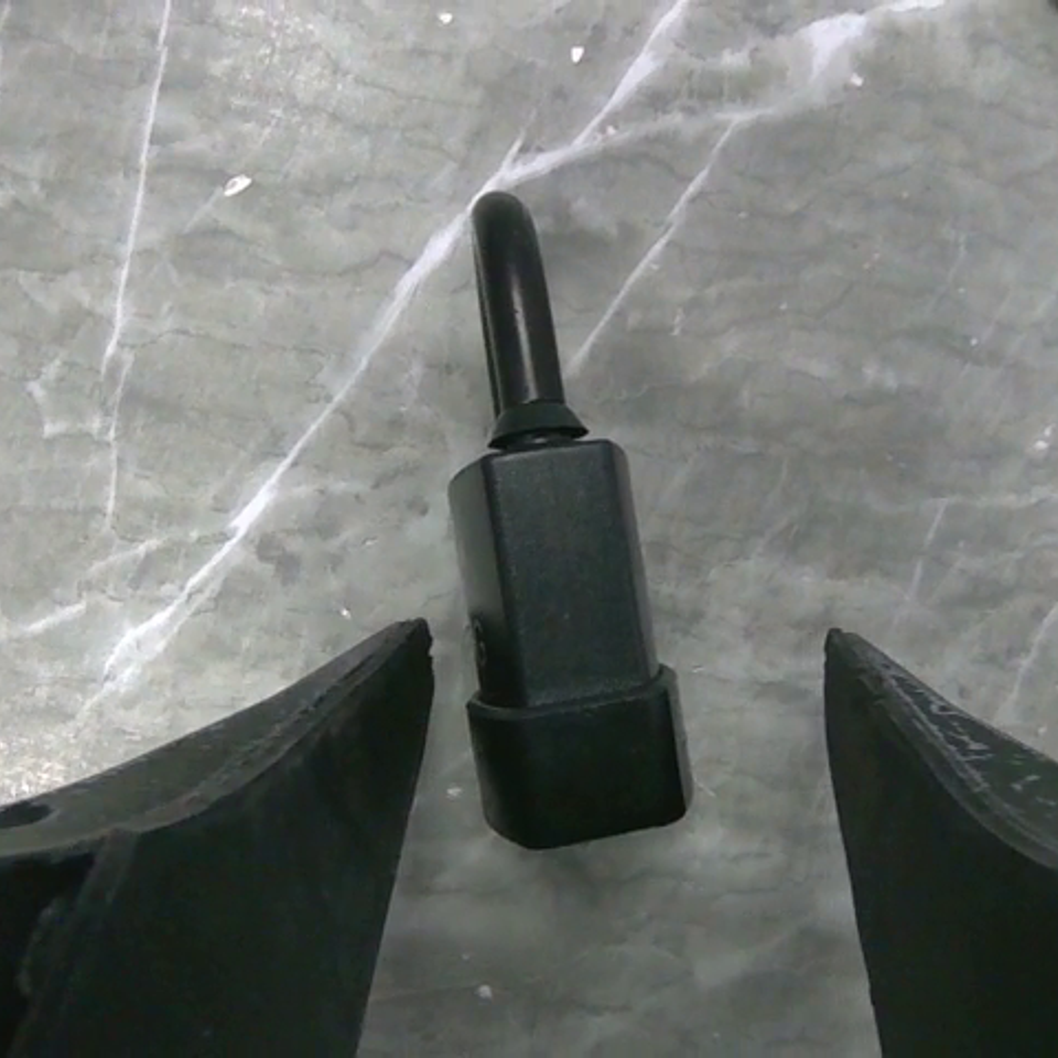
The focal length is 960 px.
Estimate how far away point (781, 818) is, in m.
0.175
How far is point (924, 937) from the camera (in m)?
0.091
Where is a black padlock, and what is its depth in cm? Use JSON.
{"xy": [574, 710], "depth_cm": 11.2}
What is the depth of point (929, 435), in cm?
18.0
